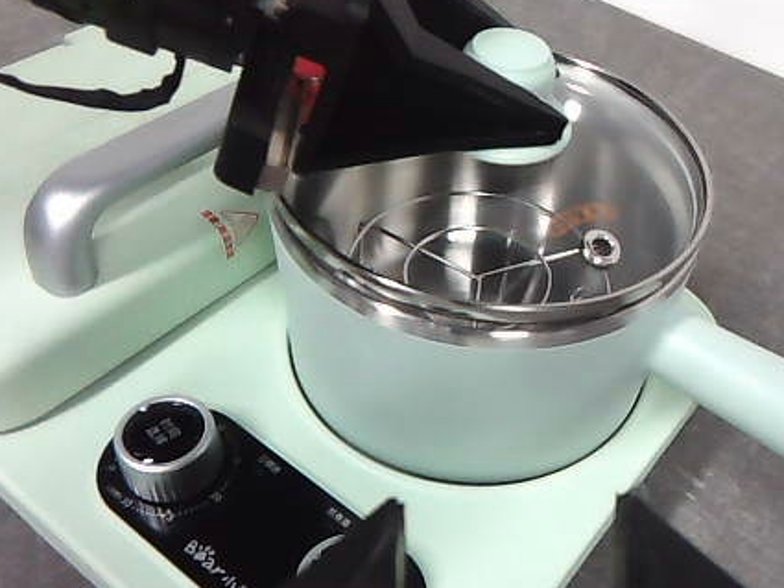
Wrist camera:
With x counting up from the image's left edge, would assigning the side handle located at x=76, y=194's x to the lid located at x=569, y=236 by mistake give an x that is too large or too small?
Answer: too small
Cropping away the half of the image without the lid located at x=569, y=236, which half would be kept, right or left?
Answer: right
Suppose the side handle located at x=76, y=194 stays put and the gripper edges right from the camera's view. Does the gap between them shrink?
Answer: no
